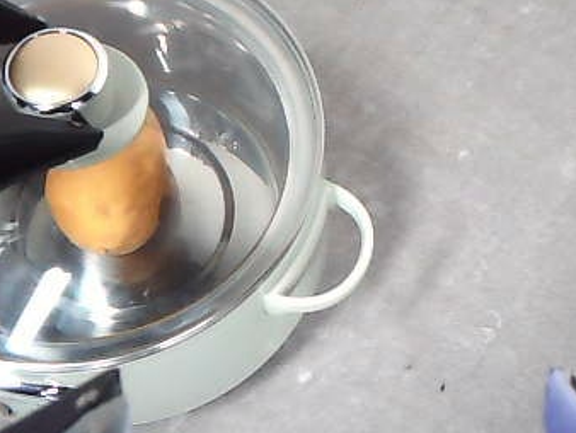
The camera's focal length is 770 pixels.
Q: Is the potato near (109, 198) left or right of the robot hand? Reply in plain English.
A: Relative to the gripper, the potato near (109, 198) is on the left.
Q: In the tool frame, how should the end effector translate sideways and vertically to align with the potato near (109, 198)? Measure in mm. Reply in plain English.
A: The in-plane displacement from the gripper axis to the potato near (109, 198) amounts to 120 millimeters left and 55 millimeters down.
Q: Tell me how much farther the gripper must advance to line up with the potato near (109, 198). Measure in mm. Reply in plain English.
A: For the fingertips to be even with the potato near (109, 198), the arm must advance 275 millimeters.
